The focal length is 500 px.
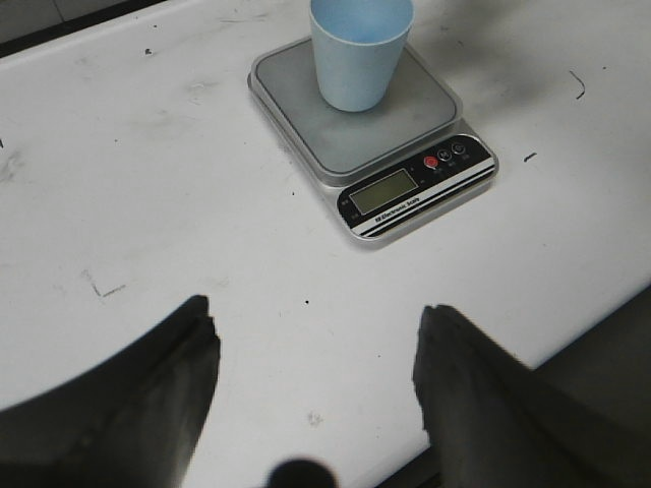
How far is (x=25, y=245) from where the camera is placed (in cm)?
38.7

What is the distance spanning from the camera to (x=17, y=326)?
0.356 meters

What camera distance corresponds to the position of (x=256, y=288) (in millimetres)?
377

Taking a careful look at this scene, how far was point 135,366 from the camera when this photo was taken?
8.5 centimetres

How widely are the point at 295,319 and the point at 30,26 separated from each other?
387 millimetres

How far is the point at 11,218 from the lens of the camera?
0.398 metres

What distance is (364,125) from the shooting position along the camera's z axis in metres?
0.412

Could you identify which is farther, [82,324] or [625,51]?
[625,51]

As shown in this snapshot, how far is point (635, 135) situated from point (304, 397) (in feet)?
1.241

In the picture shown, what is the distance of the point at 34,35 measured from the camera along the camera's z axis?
1.610 feet

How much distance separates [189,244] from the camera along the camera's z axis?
39.3 centimetres

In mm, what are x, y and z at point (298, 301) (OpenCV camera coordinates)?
(-21, 60, 373)

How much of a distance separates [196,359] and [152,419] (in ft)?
0.070

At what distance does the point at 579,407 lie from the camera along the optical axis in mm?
77

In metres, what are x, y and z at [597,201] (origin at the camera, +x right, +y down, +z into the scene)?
(0.230, -0.017, 0.426)

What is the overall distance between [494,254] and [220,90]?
286 mm

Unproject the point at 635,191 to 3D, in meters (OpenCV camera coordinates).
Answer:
(0.265, -0.026, 0.432)

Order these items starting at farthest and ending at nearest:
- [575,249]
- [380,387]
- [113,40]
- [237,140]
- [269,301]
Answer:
[113,40] > [237,140] > [575,249] > [269,301] > [380,387]

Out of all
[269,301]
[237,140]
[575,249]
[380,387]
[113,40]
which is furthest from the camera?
[113,40]

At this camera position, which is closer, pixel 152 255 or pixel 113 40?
pixel 152 255

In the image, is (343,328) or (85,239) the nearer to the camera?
(343,328)

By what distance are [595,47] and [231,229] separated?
415mm

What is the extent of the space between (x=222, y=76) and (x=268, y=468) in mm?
341
